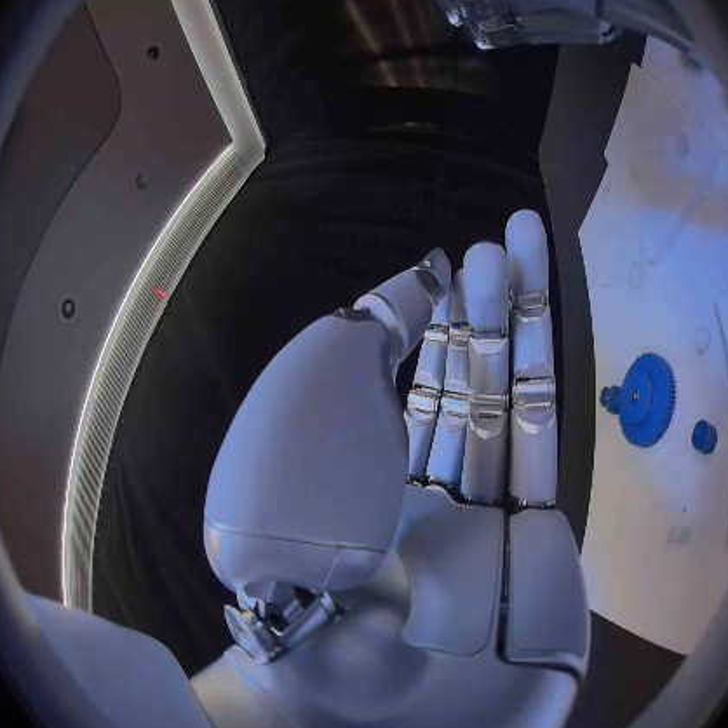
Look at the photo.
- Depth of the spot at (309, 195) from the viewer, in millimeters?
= 1040
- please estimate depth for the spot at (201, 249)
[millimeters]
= 1151
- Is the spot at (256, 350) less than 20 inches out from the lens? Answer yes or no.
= no
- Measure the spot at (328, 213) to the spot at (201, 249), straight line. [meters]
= 0.830
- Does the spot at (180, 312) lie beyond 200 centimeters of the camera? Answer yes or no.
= no
